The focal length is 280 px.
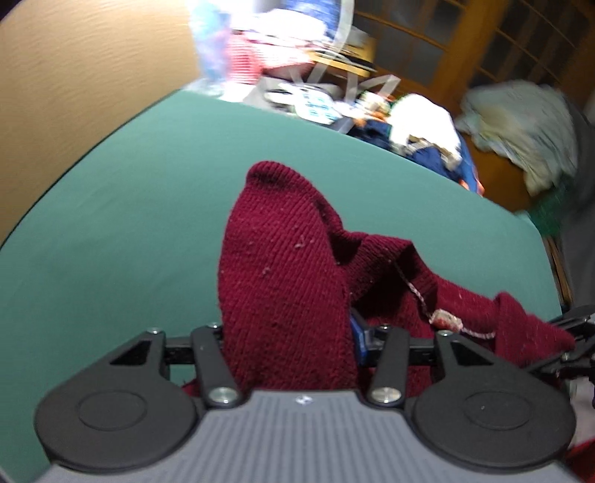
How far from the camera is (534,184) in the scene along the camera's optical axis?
1.029 meters

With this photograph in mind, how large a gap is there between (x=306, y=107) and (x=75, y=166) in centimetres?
42.7

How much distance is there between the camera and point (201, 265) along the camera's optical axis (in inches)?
7.90

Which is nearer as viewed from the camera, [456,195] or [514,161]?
[456,195]

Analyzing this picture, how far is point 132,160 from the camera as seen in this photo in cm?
23.6

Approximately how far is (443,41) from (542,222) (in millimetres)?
1657

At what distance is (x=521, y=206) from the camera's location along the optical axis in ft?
3.923

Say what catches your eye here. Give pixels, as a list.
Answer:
- white neck label [444, 318]

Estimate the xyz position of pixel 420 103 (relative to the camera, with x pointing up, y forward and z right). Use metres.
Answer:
(0.353, 0.551, 0.262)

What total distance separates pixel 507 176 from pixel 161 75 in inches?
56.81

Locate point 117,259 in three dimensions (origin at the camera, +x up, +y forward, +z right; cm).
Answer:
(-0.4, 18.3, -14.9)

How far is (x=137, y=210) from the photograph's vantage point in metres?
0.210

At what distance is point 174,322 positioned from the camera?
17.3 cm

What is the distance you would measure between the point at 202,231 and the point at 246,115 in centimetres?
18.7

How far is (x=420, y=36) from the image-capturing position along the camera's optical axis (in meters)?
1.652

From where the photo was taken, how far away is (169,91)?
329 mm

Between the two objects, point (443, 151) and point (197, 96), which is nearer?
point (197, 96)

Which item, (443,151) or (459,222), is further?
(443,151)
